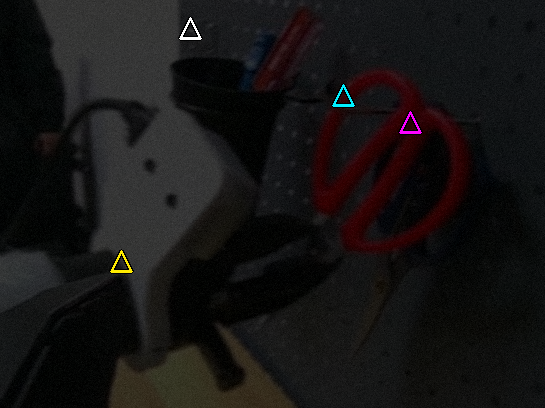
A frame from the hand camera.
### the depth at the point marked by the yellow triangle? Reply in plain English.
That's 26.8 centimetres.

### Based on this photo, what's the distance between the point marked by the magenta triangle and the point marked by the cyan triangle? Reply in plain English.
approx 6.6 centimetres

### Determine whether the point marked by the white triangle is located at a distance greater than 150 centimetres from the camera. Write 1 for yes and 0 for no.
0

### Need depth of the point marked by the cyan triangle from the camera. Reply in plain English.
The point marked by the cyan triangle sits about 35.8 centimetres away.

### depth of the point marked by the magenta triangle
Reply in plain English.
Its depth is about 30.1 centimetres.

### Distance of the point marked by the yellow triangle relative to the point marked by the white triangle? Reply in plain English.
48.6 centimetres

